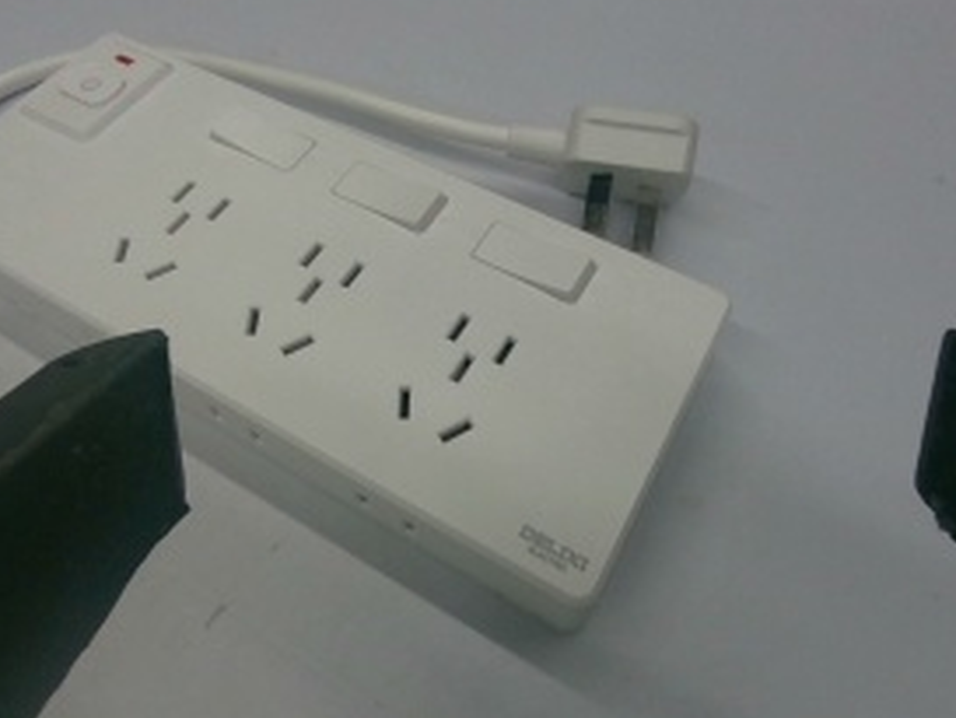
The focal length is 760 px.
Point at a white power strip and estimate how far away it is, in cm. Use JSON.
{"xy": [432, 348], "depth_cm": 18.2}
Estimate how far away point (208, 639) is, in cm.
17.1
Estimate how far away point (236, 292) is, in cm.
19.0
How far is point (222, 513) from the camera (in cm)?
18.6
